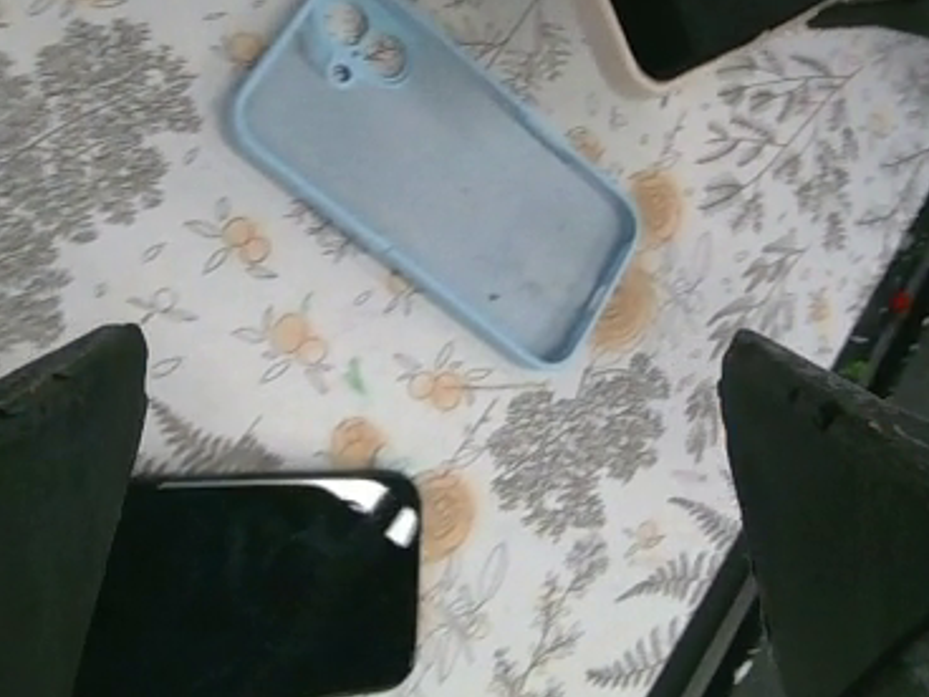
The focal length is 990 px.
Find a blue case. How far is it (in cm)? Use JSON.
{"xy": [364, 109], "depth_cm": 33.8}
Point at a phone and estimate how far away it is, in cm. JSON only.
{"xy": [258, 589], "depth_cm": 30.2}
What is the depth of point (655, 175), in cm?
39.4
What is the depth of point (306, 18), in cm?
32.9
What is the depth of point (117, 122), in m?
0.303
